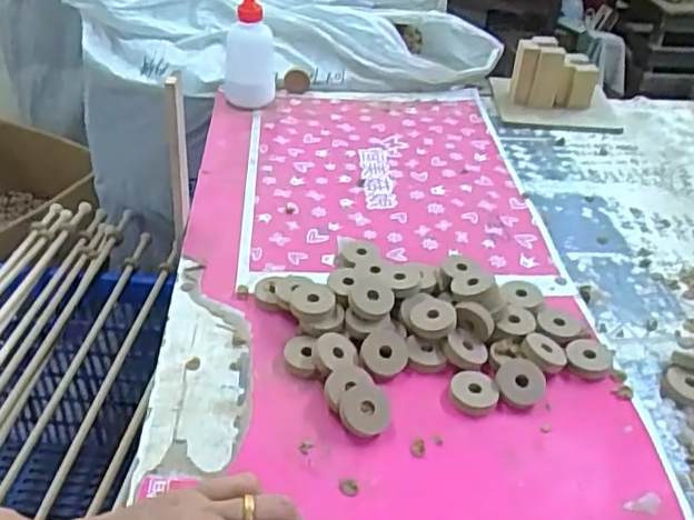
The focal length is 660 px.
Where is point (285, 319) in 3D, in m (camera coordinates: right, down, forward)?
(-0.049, 0.047, 0.523)

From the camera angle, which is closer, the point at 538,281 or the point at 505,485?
the point at 505,485

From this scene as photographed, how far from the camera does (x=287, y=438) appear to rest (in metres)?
0.442

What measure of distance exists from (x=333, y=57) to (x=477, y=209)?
33.0 cm

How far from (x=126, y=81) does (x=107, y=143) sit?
0.174 meters

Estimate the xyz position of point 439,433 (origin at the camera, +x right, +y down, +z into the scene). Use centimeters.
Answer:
(6.4, 11.9, 45.4)

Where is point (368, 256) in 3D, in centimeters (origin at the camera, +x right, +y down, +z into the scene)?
(1.9, -0.3, 58.9)

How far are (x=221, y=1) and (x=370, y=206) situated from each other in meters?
0.454

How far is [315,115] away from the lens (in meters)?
0.827

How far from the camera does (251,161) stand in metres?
0.719

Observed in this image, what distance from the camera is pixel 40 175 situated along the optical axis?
1487mm

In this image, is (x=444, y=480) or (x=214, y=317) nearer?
(x=444, y=480)

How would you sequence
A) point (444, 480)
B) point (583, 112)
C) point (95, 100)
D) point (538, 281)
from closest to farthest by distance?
1. point (444, 480)
2. point (538, 281)
3. point (583, 112)
4. point (95, 100)

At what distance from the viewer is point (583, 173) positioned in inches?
29.26

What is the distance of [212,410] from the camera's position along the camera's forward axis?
461mm

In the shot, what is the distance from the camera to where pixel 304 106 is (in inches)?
33.06

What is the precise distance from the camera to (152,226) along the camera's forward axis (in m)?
1.087

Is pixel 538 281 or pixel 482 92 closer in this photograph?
pixel 538 281

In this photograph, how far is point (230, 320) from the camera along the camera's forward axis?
529 mm

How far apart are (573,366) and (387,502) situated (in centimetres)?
18.6

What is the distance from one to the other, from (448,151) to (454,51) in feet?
0.698

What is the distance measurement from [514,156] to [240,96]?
1.126 feet

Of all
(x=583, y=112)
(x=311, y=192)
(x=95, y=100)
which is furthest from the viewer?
(x=95, y=100)
